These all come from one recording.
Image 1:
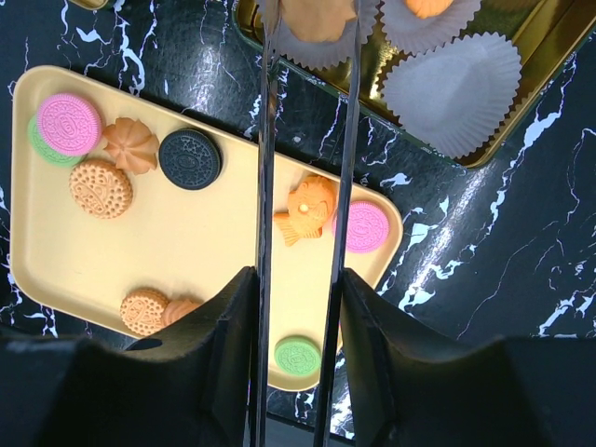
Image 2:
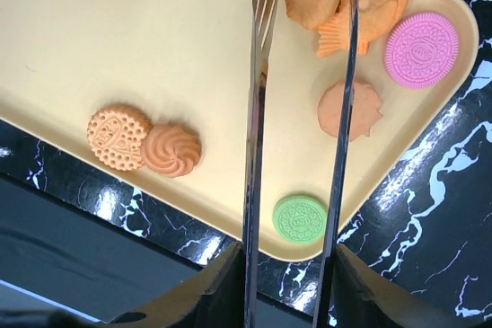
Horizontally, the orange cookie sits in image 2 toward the left.
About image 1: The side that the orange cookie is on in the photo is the left.
